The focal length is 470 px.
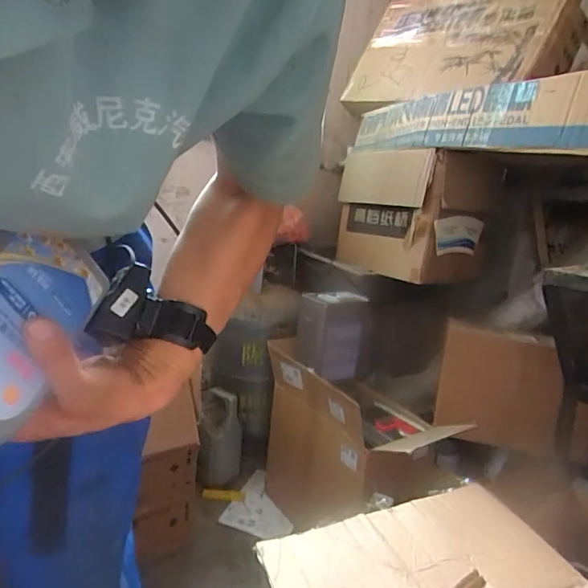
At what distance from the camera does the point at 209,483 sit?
1.324 metres

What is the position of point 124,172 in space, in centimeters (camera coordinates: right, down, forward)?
(-8.8, -6.3, 24.3)

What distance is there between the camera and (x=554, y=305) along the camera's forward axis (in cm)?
91.9

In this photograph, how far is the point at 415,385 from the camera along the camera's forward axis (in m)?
1.421

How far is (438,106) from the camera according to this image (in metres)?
1.185

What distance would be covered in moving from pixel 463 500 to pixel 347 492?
0.403 metres

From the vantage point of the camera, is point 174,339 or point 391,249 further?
point 391,249

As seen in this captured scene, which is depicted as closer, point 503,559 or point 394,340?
point 503,559

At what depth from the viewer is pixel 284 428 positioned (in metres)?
1.217

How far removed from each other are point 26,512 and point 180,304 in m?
0.260

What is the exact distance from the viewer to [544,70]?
111.9 cm

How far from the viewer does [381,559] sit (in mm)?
556

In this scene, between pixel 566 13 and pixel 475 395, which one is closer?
pixel 566 13

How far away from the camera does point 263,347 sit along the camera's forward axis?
1.370m

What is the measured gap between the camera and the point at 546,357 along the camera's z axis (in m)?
1.197

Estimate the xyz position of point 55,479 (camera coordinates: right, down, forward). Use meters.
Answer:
(-0.236, 0.184, 0.463)

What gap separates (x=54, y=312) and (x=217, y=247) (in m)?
0.142

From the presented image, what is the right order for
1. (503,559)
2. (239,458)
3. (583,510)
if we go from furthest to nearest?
1. (239,458)
2. (583,510)
3. (503,559)

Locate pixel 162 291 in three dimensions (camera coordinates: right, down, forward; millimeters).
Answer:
(-117, -2, 418)

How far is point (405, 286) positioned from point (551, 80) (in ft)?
2.879

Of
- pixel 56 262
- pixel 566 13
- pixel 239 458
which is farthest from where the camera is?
pixel 239 458

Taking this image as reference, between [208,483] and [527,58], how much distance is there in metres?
1.367

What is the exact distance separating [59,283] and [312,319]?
0.903 m
